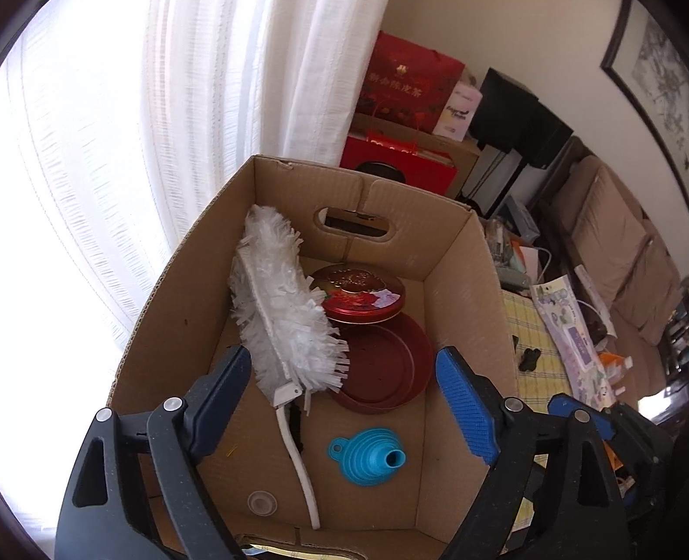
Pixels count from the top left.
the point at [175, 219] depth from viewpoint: 23.9 centimeters
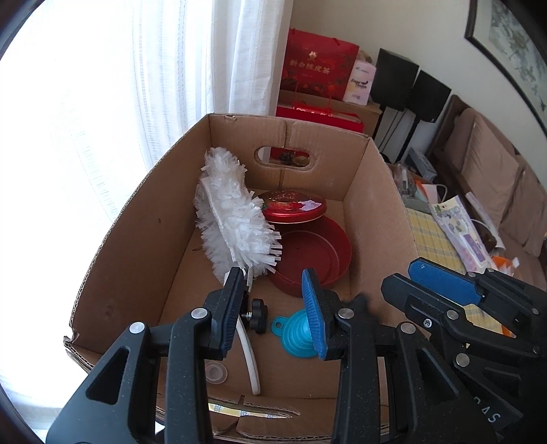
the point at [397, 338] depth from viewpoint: 6.1 centimeters
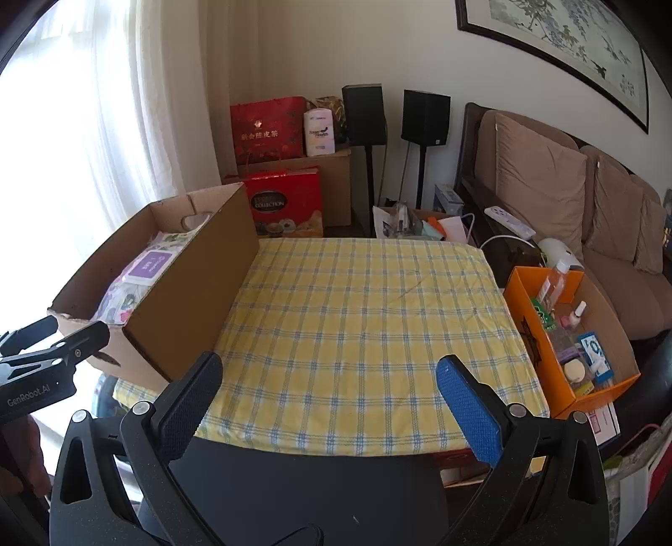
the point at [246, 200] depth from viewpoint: 43.9 centimeters
